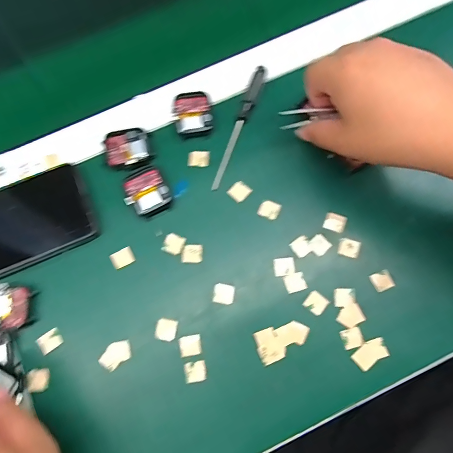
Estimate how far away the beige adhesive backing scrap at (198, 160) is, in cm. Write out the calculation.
Endpoints: (188, 158), (209, 158)
Real size ~ 2.1 cm
Size in pixels = 209 - 188 = 21 px
Focal length ~ 360 px
Distance from the camera = focal length * real size / size in pixels = 360 * 2.1 / 21 = 36.0 cm
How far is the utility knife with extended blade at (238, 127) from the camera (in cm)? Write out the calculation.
Endpoints: (263, 66), (213, 190)
Real size ~ 12.9 cm
Size in pixels = sqrt((263 - 213)**2 + (190 - 66)**2) = 134 px
Distance from the camera = focal length * real size / size in pixels = 360 * 12.9 / 134 = 34.7 cm
